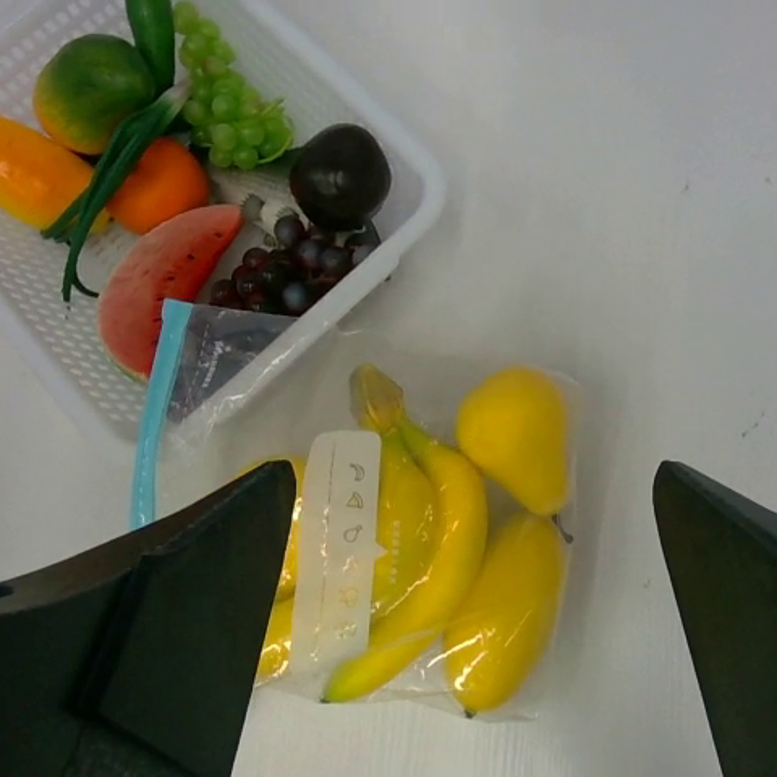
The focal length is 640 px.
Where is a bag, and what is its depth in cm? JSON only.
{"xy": [424, 578], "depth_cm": 34.4}
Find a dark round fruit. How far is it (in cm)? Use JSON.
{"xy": [290, 230], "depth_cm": 42.1}
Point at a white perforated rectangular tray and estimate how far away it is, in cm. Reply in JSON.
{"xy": [13, 271], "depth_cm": 42.7}
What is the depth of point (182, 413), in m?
0.36
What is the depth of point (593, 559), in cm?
42.1
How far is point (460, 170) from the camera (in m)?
0.50
